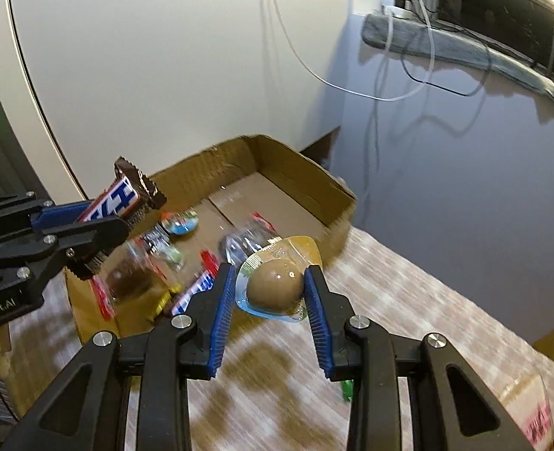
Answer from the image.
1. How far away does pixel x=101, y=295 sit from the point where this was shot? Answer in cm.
21.1 centimeters
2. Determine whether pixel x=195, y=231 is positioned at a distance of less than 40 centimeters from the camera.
yes
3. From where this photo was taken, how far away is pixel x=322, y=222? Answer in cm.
28.6 centimeters
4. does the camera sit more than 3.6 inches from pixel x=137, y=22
yes
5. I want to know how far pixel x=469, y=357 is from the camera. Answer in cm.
17.7 centimeters
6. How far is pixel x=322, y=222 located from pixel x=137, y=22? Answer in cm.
32.3 centimeters
